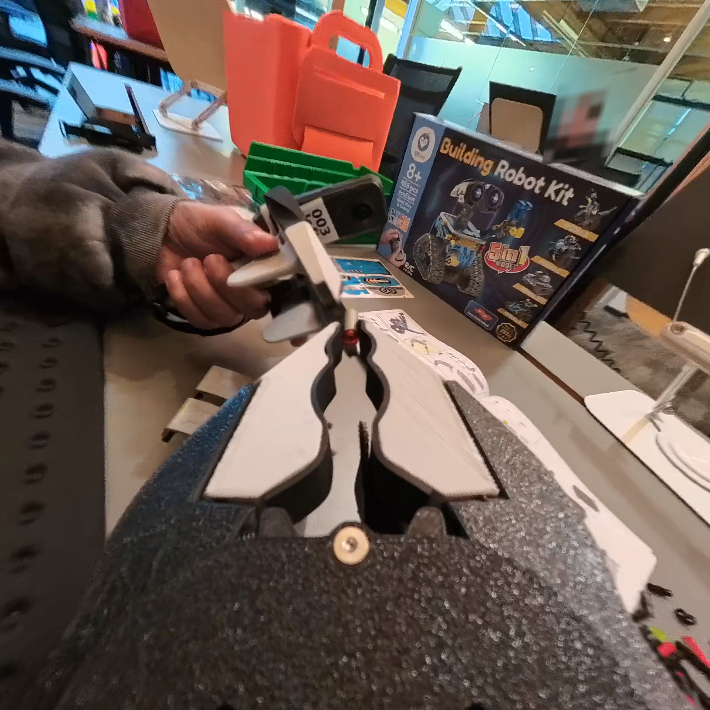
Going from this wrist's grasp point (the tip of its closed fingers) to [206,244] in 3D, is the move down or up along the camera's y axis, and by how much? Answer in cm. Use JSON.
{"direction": "up", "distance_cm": 6.5}

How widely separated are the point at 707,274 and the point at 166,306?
518 millimetres

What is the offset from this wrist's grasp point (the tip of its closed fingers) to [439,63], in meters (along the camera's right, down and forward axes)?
(1.230, -4.251, 4.200)

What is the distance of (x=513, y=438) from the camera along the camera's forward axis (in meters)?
0.076

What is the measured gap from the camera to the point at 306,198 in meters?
0.257

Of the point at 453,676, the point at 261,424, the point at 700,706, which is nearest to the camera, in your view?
the point at 453,676

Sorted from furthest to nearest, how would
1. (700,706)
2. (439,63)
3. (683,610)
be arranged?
(439,63) → (683,610) → (700,706)

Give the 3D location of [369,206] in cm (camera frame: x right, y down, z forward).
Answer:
(1.3, -12.9, 26.0)

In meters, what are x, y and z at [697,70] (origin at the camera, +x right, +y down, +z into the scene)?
(3.207, -2.667, 2.792)

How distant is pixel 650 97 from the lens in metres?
2.779

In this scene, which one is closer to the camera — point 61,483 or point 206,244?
point 61,483

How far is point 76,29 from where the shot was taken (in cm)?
178.7

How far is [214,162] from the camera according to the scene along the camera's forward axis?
73.4 centimetres

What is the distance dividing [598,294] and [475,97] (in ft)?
11.763

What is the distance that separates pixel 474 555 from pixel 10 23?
438.8 centimetres

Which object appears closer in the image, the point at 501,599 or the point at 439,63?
the point at 501,599

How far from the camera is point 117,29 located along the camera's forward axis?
2.195 m

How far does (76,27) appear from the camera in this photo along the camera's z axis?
1.783m

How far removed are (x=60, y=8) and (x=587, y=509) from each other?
346.6 cm

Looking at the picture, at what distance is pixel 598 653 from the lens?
0.040m

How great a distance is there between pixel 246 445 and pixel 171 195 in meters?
0.242

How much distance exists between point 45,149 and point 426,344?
698mm

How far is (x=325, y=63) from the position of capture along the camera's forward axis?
555 millimetres

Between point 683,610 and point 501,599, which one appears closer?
point 501,599

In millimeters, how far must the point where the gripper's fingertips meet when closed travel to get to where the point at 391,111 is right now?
775

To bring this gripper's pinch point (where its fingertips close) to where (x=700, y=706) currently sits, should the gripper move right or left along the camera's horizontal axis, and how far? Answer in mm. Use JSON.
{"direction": "right", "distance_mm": 208}

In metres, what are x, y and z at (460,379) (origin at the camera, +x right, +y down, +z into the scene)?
(0.118, 0.028, 0.333)
